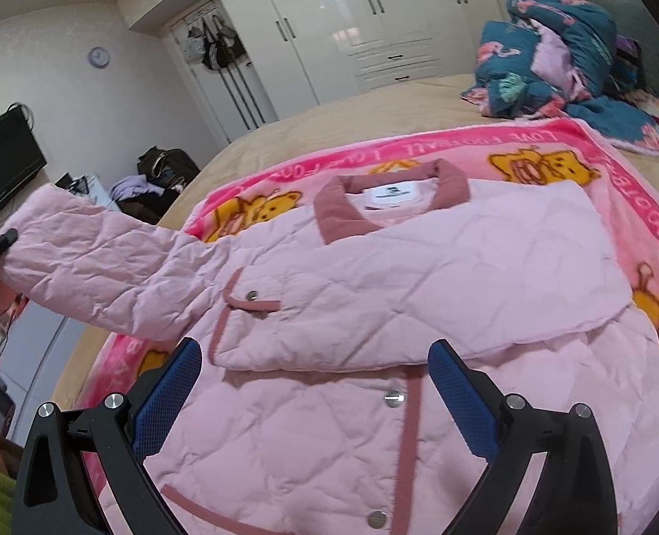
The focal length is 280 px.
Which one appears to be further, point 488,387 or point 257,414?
point 257,414

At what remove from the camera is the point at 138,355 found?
355mm

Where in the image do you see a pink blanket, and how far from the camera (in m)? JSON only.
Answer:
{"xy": [431, 147], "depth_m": 0.537}

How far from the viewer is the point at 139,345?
37.5 centimetres

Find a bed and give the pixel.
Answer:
(317,119)

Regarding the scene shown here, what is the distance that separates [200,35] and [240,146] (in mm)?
2275

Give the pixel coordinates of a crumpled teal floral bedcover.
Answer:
[559, 50]

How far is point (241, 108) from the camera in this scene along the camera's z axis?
8.990 ft

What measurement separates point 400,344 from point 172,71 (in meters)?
3.528

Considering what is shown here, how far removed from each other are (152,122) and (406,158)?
2.561 metres

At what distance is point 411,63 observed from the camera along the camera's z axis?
1.880 m

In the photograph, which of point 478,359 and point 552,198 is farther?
point 552,198

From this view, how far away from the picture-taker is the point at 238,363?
246 mm

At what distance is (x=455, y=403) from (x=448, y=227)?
0.221m

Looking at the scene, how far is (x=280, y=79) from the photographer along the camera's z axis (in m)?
2.043

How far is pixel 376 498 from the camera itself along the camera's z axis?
142 mm

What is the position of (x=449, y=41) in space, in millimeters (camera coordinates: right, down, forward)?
(1080, -1944, 1672)

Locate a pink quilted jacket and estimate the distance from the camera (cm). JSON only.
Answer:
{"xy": [431, 256], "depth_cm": 25.0}

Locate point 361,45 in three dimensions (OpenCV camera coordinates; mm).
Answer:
(294, -1854, 1808)

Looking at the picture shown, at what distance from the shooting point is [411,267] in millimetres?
250

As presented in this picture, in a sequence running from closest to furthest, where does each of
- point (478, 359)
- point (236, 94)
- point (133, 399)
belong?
1. point (133, 399)
2. point (478, 359)
3. point (236, 94)
